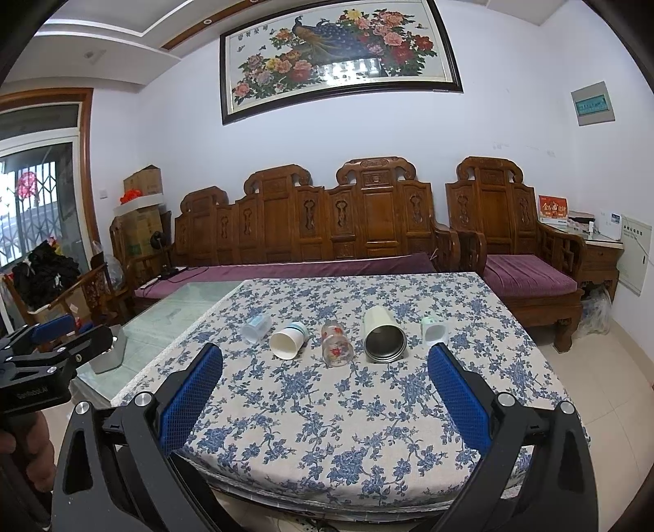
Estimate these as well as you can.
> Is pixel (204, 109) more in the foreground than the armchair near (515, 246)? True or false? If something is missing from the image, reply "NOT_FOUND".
false
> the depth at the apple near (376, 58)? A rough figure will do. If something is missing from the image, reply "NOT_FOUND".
NOT_FOUND
